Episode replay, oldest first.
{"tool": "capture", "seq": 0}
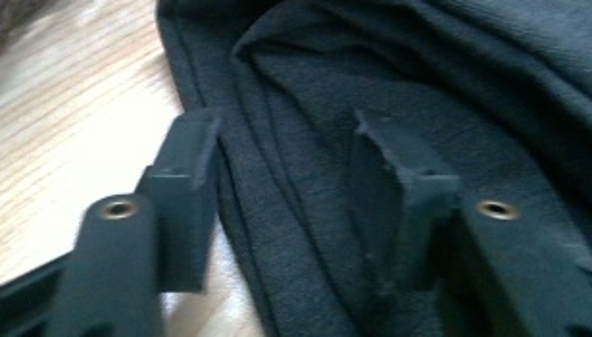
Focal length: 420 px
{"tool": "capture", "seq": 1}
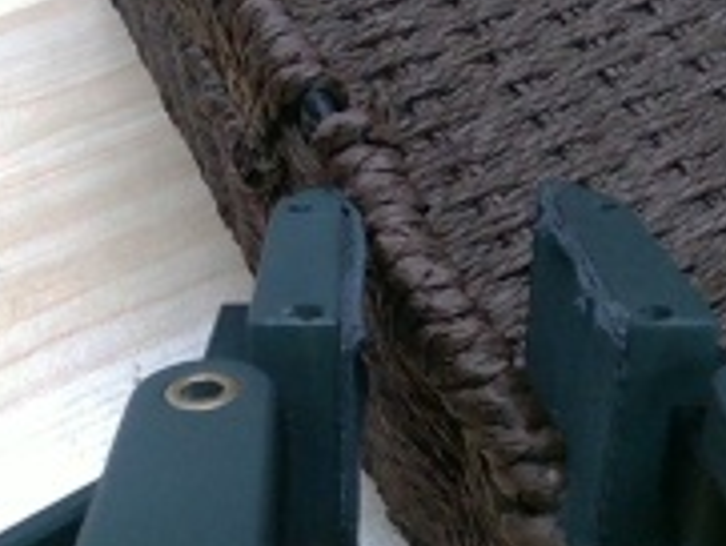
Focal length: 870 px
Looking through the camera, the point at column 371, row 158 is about 11.9 cm away.
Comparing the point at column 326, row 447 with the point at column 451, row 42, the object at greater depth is the point at column 451, row 42.
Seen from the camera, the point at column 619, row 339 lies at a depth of 8.0 cm.
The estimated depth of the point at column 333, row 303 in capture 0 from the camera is 9.1 cm.
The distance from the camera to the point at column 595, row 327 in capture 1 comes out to 8.4 cm.
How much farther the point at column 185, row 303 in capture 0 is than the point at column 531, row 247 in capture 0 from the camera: 2.2 cm.
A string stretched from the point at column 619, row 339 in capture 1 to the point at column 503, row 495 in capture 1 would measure 2.6 cm.
